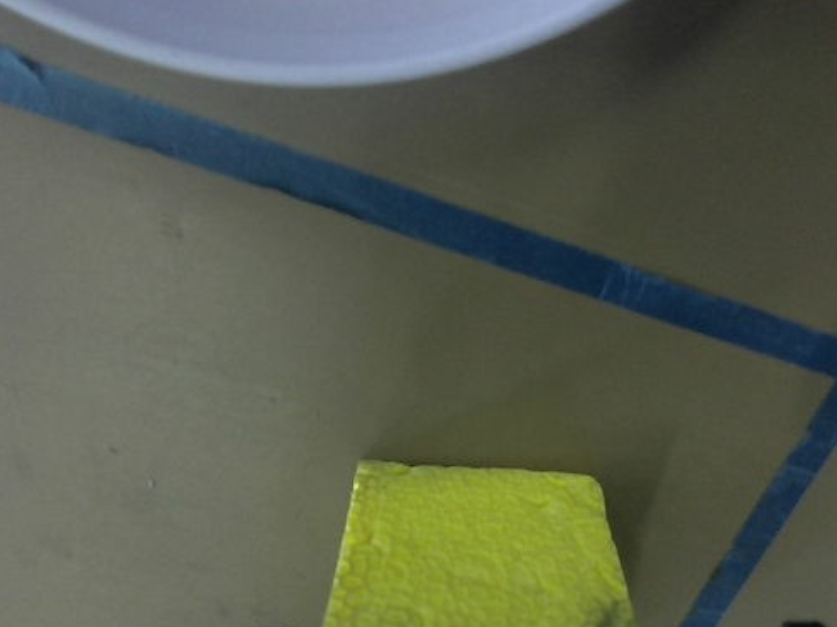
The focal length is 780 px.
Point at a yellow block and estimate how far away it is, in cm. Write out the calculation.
Pixel: (475, 605)
Endpoints: (327, 613), (633, 613)
Apparent size = 633 - 327 = 306 px
True size ≈ 5.8 cm
Distance = focal length × true size / apparent size = 780 × 5.8 / 306 = 14.8 cm
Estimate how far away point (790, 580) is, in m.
0.21
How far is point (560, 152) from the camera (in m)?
0.16
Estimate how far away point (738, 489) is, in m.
0.20
